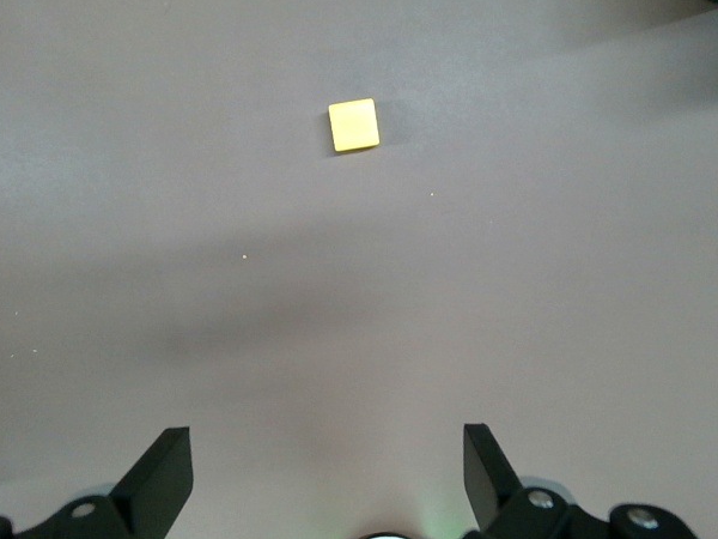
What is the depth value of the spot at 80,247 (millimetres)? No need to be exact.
Approx. 575 mm
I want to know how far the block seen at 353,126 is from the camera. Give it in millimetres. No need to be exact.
Approx. 505 mm
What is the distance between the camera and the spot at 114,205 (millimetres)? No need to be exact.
Approx. 563 mm
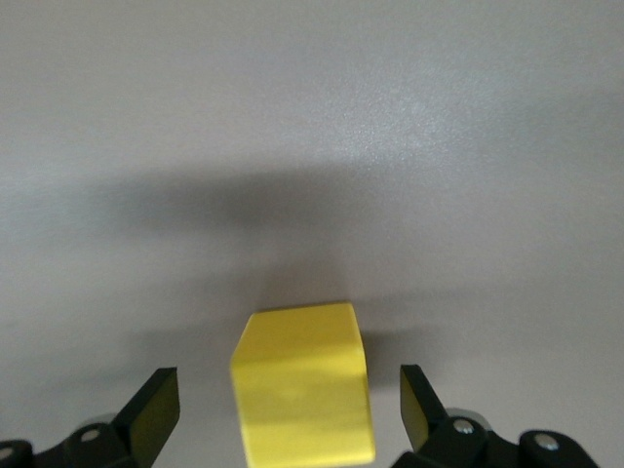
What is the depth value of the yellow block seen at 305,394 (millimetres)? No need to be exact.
Approx. 136 mm
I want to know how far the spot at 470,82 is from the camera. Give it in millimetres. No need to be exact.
Approx. 161 mm
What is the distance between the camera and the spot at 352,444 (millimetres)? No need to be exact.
Approx. 140 mm
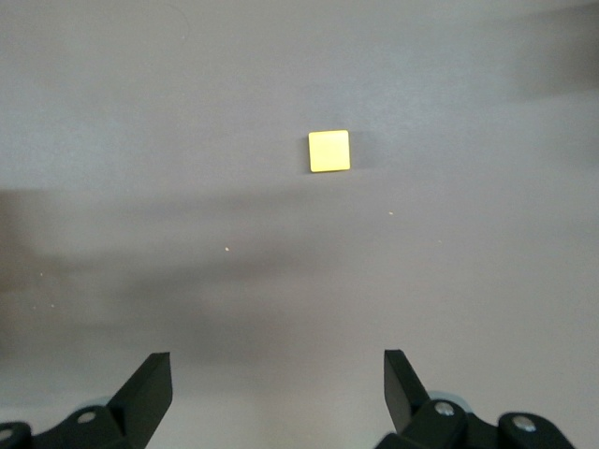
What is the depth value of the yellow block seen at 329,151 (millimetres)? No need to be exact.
Approx. 461 mm
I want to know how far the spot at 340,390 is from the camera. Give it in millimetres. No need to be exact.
Approx. 579 mm
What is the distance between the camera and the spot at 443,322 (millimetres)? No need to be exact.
Approx. 542 mm
